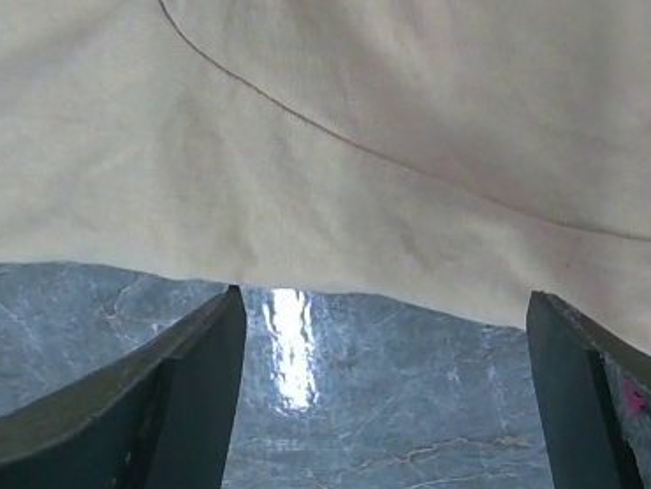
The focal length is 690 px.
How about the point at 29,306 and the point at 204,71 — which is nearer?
the point at 204,71

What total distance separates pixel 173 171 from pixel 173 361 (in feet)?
0.40

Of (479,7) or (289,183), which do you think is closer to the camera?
(479,7)

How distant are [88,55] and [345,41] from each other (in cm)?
8.1

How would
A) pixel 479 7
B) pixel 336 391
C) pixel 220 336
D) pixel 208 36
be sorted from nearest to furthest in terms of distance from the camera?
1. pixel 220 336
2. pixel 479 7
3. pixel 208 36
4. pixel 336 391

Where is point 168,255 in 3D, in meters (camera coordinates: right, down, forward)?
(-0.048, 0.003, 0.220)

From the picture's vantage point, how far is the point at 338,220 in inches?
7.97

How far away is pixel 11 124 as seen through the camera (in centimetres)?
22.9

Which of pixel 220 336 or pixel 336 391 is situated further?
pixel 336 391

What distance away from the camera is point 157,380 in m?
0.10

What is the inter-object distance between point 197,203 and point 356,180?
51 millimetres

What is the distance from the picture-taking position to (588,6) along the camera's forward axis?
177 millimetres

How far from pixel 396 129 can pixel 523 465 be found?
11.5 cm

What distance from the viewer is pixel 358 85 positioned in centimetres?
19.8

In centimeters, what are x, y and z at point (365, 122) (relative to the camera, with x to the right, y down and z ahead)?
(1.2, -3.6, 20.1)

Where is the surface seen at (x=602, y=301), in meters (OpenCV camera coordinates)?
(0.079, 0.016, 0.190)

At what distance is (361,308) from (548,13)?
104mm

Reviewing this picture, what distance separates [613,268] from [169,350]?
134 millimetres

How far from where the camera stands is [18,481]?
2.53 inches

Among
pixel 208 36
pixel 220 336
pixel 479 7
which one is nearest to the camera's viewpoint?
pixel 220 336

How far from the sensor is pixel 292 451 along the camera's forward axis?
0.24 metres

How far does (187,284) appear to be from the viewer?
230 millimetres

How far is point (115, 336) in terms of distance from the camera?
0.24m
